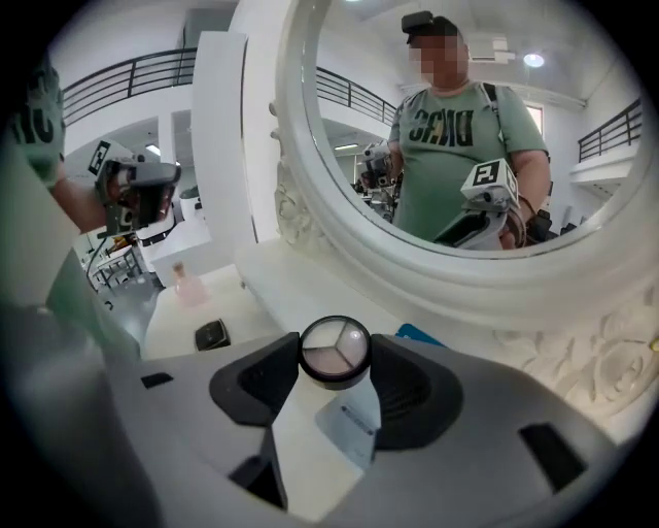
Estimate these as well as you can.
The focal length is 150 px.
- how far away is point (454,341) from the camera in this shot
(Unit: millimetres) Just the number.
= 135
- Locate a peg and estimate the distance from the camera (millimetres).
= not found
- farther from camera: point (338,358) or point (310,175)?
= point (310,175)
